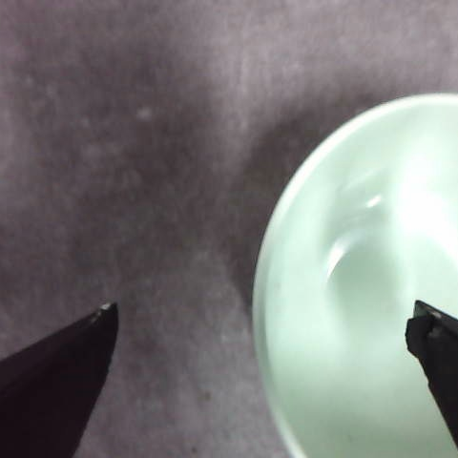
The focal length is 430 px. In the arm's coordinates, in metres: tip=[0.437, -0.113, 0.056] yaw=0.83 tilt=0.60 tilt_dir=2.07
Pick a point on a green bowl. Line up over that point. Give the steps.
Green bowl: at (428, 200)
Going straight down, the gripper lands at: (265, 317)
Error right in the image ≈ 0.079 m
Error up in the image ≈ 0.050 m
Image right, in the arm's axes = (cos(yaw), sin(yaw)) = (cos(0.83), sin(0.83)) = (0.675, 0.738)
Image up, in the arm's axes = (-sin(yaw), cos(yaw)) = (-0.738, 0.675)
Move = error right × image right + error up × image up = 0.079 × (0.675, 0.738) + 0.050 × (-0.738, 0.675) = (0.016, 0.092) m
Goal = tip + move = (0.437, -0.113) + (0.016, 0.092) = (0.453, -0.021) m
Length of the move = √(0.016² + 0.092²) = 0.093 m
Lined up before the move (within 0.02 m)? 0.093 ≥ 0.02, so no
